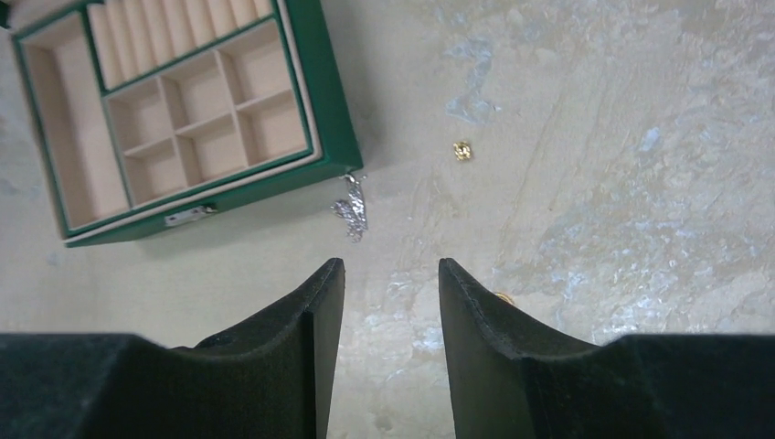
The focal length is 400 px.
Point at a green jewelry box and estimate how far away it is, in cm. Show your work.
Position in the image: (192, 123)
Edge pixels: (38, 138), (333, 60)
Apparent span = sqrt((333 - 38)^2 + (138 - 60)^2) = 305 px
True span ≈ 23.2 cm
Depth = focal length * true span / apparent span = 400 * 23.2 / 305 = 30.4 cm
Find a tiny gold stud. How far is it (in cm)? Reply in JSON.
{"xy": [461, 145], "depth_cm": 27.1}
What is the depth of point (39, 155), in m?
0.29
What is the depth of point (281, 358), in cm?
6.7
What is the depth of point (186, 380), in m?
0.04
